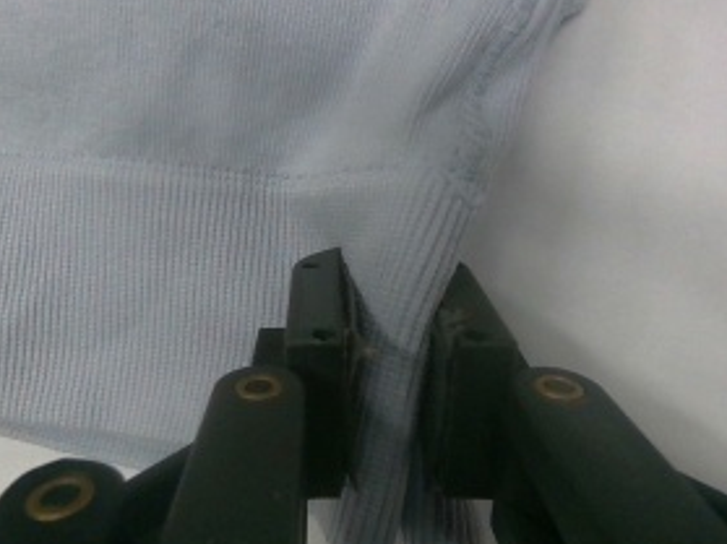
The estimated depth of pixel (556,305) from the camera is 4.7 in.
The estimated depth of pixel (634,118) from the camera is 5.2 in.
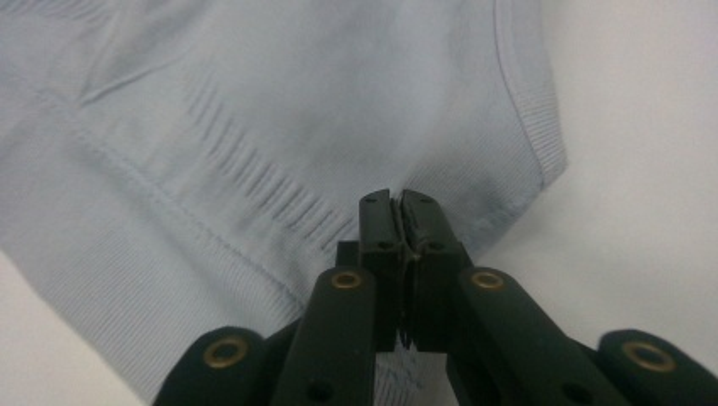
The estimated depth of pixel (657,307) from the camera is 4.4 in.
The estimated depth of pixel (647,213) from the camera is 4.9 in.
